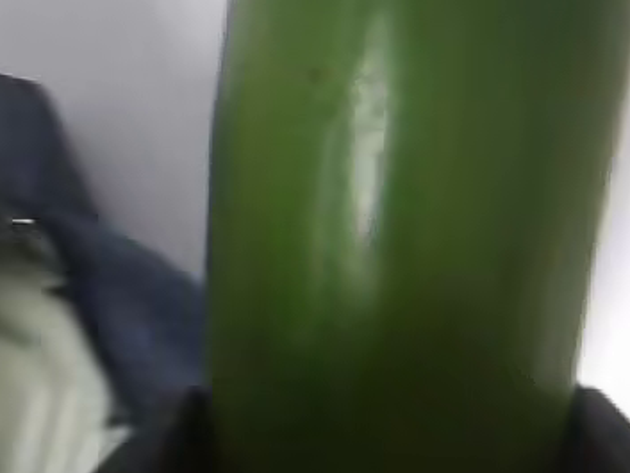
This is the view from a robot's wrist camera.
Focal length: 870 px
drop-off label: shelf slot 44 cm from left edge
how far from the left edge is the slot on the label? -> 44 cm
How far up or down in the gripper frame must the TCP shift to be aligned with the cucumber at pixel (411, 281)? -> up: 0.03m
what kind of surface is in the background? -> a plain light grey-white surface
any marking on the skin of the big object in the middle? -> There's a small dark spot near the top of its otherwise smooth, shiny surface.
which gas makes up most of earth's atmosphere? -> nitrogen
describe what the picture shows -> A blurry close-up of a large, glossy green cylindrical object in front of a pale surface, with dark blue and pale greenish items at the left.
